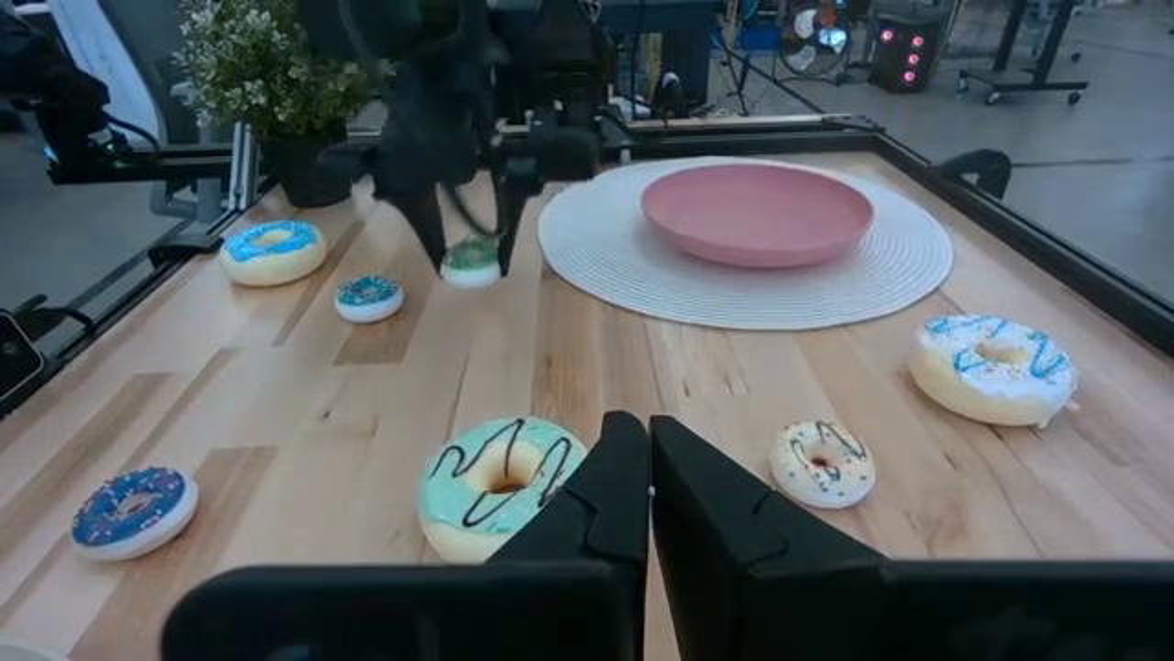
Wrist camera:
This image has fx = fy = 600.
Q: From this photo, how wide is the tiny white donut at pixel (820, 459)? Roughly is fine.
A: 0.05 m
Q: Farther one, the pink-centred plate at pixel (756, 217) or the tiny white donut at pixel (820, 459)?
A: the pink-centred plate
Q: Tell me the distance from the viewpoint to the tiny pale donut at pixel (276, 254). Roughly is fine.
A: 0.47 m
